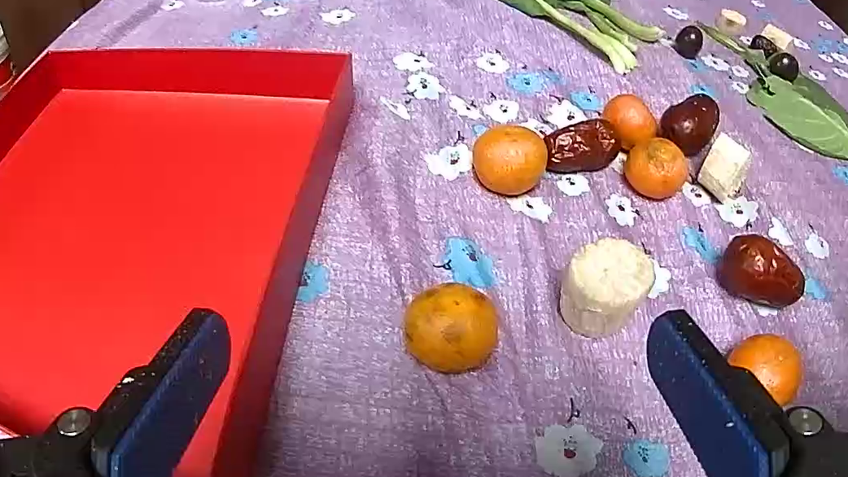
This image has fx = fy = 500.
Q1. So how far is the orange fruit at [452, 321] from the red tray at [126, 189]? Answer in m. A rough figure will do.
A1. 0.18 m.

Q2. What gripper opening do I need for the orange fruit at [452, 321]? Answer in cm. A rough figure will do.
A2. 3 cm.

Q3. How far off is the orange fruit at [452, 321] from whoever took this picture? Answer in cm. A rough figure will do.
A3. 16 cm.

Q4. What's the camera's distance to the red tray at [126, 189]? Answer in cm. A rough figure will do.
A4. 23 cm.

